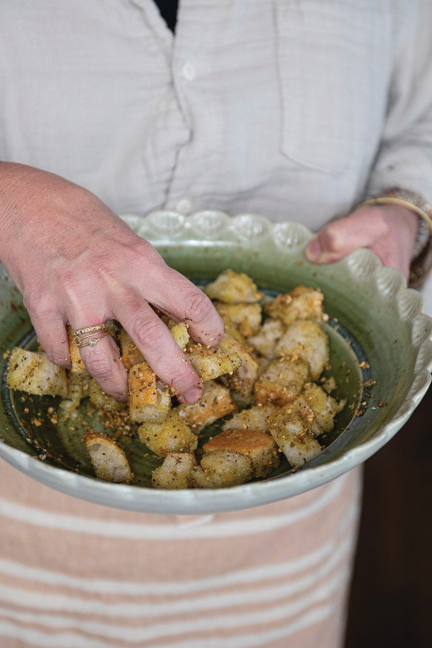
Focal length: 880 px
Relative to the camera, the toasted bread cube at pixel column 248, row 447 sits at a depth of 57.8cm.
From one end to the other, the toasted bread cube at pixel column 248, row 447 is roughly 4.6cm.
